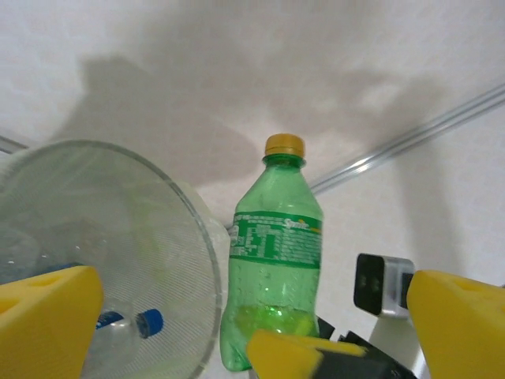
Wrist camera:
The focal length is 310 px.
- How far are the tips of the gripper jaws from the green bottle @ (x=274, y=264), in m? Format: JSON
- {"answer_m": 0.095}
